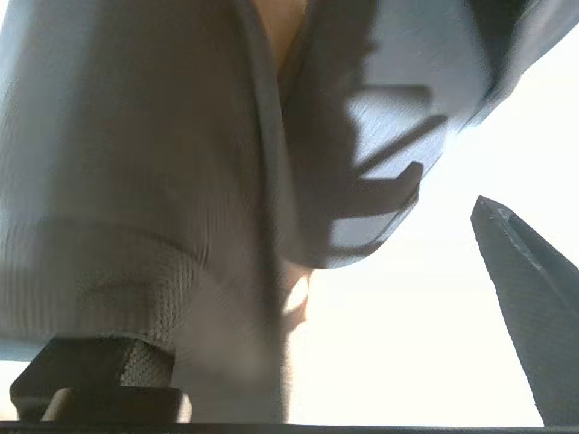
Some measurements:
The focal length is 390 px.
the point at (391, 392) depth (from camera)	24.6 centimeters
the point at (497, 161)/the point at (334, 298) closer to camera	The point at (497, 161)
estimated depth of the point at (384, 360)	23.3 centimeters
